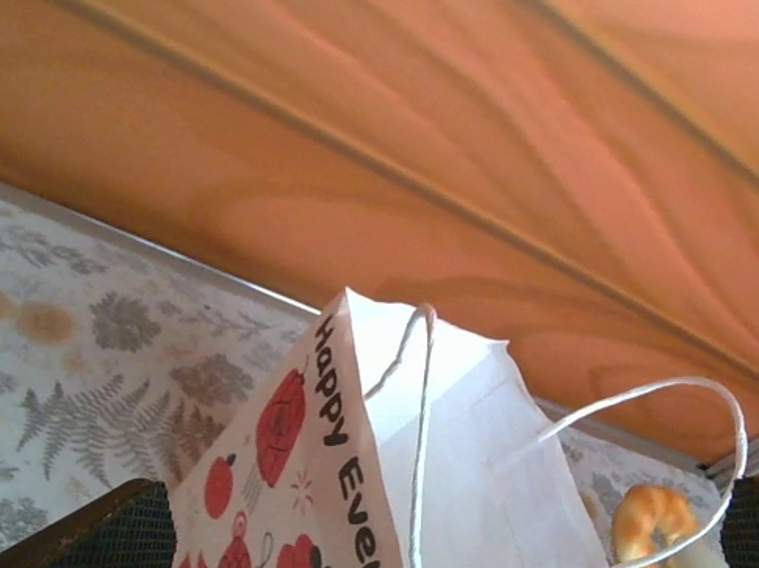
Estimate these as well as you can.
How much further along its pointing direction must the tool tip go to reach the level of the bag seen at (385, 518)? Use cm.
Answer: approximately 9.2 centimetres
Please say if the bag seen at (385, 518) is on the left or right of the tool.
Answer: left
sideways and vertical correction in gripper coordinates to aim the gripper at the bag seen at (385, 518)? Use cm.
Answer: 2.2 centimetres to the left, 9.9 centimetres down
